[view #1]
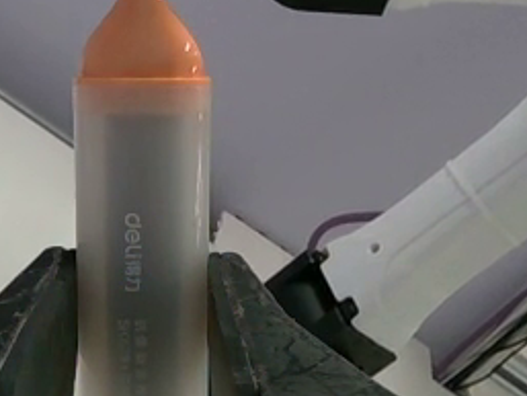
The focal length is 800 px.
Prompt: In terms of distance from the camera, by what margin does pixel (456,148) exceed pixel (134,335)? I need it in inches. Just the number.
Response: 25.6

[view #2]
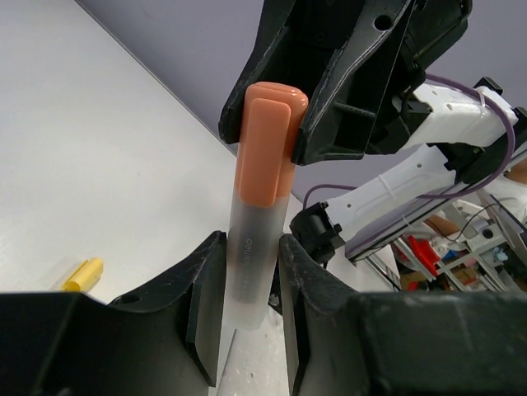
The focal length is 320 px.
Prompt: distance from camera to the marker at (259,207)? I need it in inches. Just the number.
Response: 5.3

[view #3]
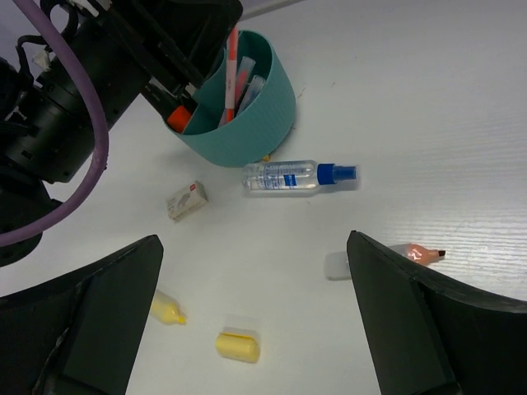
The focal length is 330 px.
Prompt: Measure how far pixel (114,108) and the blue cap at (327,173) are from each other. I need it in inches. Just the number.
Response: 8.1

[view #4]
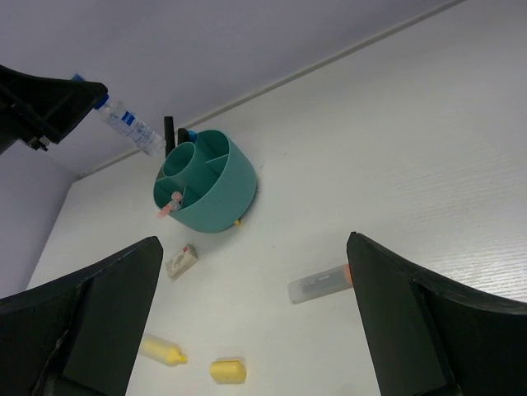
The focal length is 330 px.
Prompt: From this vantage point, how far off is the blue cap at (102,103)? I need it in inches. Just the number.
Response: 14.4

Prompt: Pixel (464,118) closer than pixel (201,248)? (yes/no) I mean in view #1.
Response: No.

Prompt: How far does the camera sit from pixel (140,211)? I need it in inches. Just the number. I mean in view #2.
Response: 17.5

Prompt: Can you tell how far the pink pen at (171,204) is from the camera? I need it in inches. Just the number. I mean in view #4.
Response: 17.5

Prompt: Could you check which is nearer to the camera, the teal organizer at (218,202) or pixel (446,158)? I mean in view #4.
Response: pixel (446,158)

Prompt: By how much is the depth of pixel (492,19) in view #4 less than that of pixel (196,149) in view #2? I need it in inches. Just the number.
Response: 7.9

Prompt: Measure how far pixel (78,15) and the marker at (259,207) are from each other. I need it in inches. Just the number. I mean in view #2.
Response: 28.2

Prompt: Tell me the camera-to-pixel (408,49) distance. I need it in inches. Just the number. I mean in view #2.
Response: 9.1

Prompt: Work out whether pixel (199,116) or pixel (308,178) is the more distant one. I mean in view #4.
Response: pixel (199,116)

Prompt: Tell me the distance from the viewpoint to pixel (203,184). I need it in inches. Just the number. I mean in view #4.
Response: 18.8

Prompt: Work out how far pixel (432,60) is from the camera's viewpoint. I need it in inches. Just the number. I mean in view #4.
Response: 18.7

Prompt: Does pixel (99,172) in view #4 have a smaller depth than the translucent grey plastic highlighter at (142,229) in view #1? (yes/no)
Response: No.

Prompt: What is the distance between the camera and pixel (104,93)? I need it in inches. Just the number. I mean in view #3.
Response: 8.9

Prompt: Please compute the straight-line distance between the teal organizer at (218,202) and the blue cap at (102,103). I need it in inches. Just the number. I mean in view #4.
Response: 7.4

